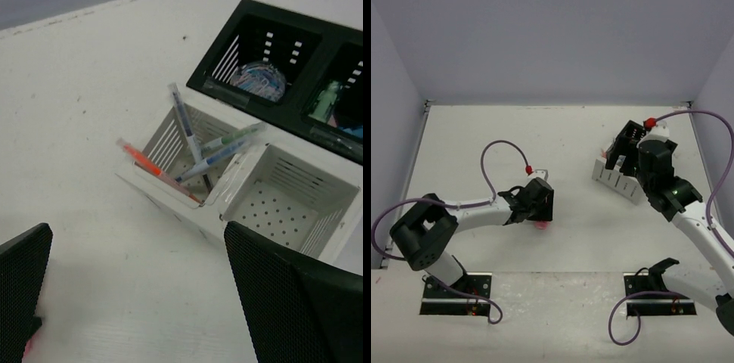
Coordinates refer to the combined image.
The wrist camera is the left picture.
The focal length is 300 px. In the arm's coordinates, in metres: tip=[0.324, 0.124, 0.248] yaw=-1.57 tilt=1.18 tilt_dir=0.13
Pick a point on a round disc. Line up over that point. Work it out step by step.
Round disc: at (257, 79)
Where the gripper would land: (198, 252)
Error right in the picture ≈ 0.083 m
Error up in the picture ≈ 0.177 m
Picture right, in the arm's axes = (cos(yaw), sin(yaw)) = (cos(-1.57), sin(-1.57)) = (0.001, -1.000)
Picture up, in the arm's axes = (-sin(yaw), cos(yaw)) = (1.000, 0.001)
Move = error right × picture right + error up × picture up = 0.083 × (0.001, -1.000) + 0.177 × (1.000, 0.001) = (0.177, -0.083) m
New position = tip + move = (0.324, 0.124) + (0.177, -0.083) = (0.501, 0.041) m
Distance to move = √(0.177² + (-0.083)²) = 0.195 m
Lined up before moving (within 0.02 m)? 0.195 ≥ 0.02, so no
